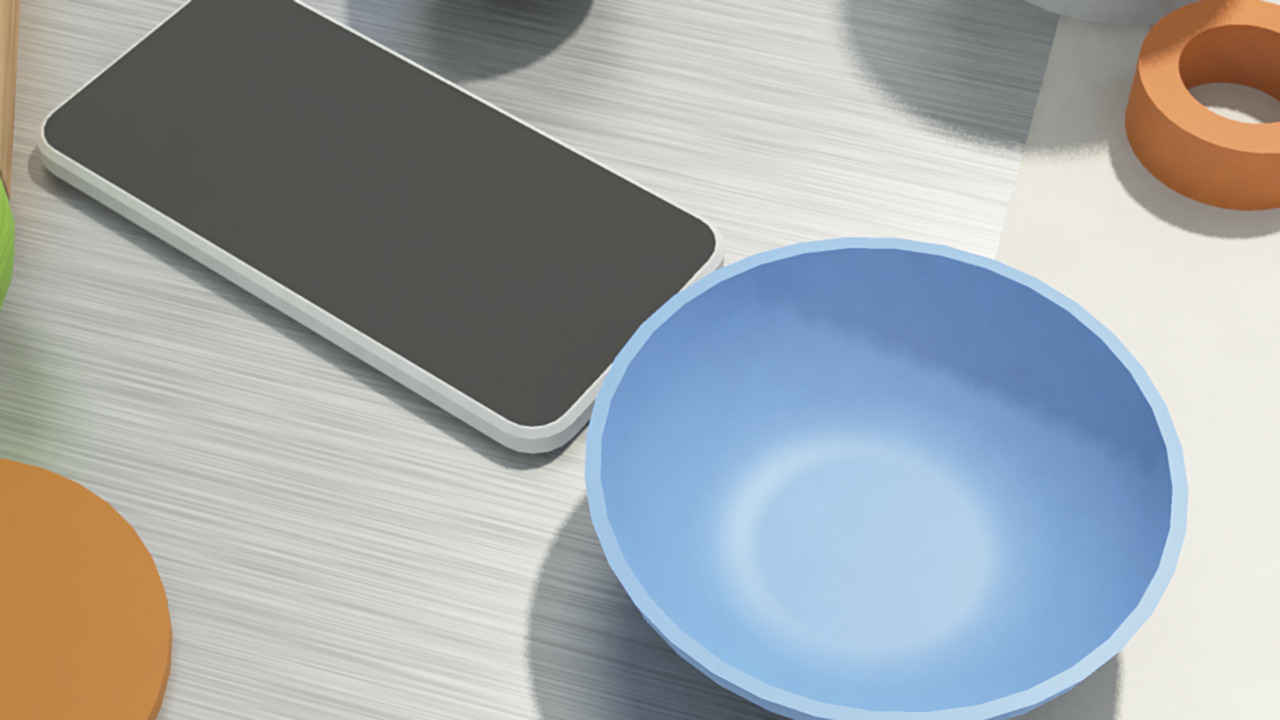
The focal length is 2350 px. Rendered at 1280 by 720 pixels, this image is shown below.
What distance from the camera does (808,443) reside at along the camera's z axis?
485mm

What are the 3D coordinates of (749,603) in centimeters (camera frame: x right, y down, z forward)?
(2.2, 4.8, 46.1)

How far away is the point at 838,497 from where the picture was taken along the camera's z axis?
47.7 centimetres

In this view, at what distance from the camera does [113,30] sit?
0.566m

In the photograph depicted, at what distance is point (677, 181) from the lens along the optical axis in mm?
536

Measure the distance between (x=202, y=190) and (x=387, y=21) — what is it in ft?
0.241

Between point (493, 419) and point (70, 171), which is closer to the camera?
point (493, 419)

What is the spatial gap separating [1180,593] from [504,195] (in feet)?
0.557

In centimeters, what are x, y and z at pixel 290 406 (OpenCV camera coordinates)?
(-7.4, 1.0, 49.5)

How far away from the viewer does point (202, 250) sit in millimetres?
514

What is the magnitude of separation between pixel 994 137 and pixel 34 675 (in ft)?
0.811

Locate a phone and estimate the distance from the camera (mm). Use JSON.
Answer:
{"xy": [382, 209], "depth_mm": 519}

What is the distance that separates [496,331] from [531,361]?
1.1 cm

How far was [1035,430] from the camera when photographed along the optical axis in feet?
1.566

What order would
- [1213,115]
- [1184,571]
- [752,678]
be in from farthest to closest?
[1213,115] → [1184,571] → [752,678]

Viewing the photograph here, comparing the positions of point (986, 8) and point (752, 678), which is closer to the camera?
point (752, 678)

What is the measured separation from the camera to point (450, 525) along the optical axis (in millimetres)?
477

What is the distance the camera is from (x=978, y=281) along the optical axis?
47.8 cm
